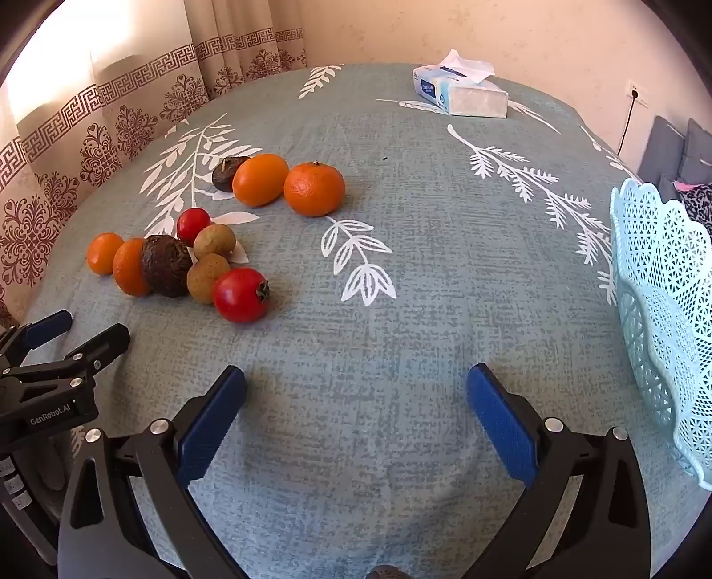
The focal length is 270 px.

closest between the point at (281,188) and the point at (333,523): the point at (333,523)
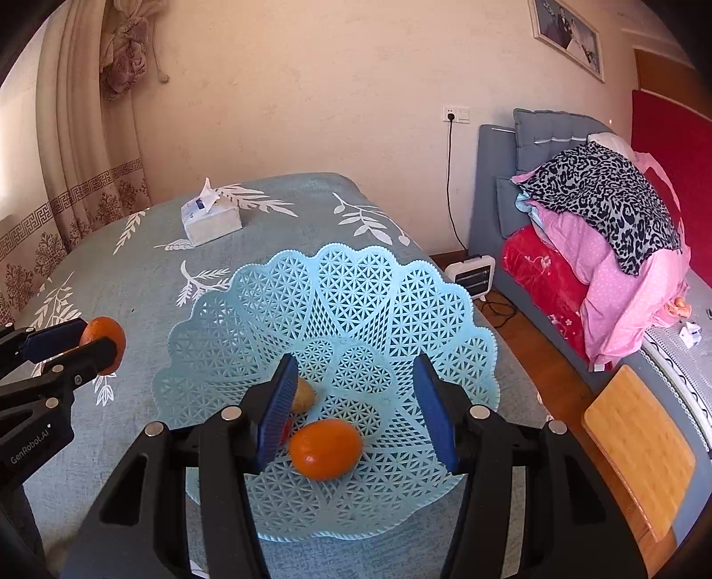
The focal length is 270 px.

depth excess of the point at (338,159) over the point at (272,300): 91.9 centimetres
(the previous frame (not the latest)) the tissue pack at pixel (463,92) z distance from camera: 24.4 centimetres
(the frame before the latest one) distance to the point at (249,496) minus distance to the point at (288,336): -4.3 centimetres
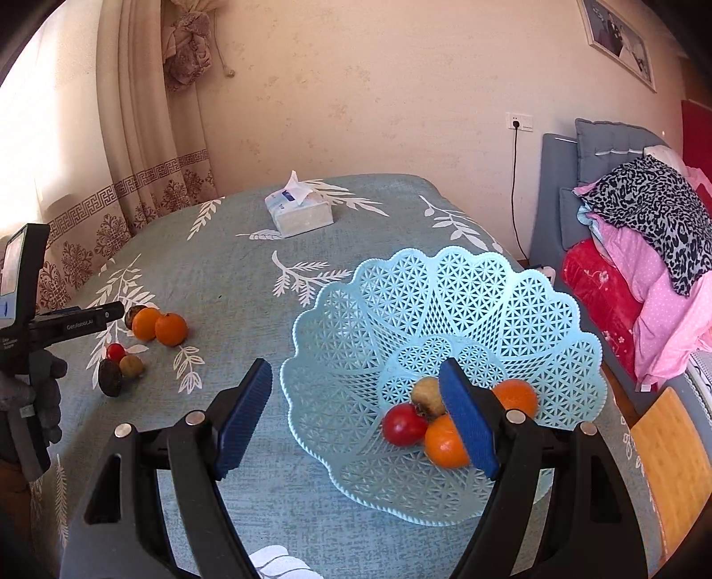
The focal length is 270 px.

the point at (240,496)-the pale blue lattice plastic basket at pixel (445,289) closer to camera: the point at (240,496)
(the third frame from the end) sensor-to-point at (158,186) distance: 23.9 centimetres
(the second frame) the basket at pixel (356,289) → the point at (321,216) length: 24.0 centimetres
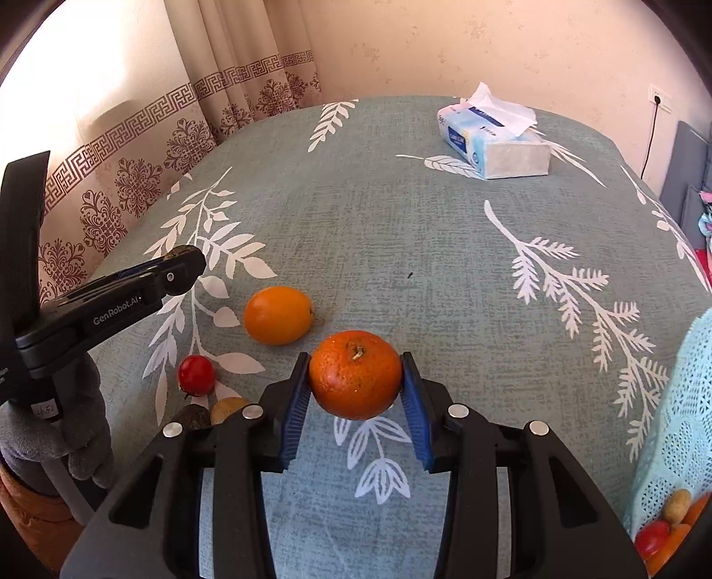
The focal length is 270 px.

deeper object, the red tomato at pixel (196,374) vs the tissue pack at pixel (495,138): the tissue pack
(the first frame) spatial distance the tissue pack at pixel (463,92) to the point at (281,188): 25.4 centimetres
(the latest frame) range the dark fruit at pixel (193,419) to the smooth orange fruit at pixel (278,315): 8.0 centimetres
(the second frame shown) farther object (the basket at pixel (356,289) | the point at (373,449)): the basket at pixel (356,289)
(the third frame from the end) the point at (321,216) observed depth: 43.4 centimetres
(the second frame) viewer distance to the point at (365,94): 100.2 centimetres
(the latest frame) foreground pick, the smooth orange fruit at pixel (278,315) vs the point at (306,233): the smooth orange fruit at pixel (278,315)
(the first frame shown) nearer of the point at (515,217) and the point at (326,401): the point at (326,401)
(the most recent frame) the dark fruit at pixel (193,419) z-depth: 12.1 centimetres
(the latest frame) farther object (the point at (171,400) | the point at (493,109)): the point at (493,109)
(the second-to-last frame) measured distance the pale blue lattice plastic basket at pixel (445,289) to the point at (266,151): 114.3 centimetres
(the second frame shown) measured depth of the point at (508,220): 123.1 centimetres
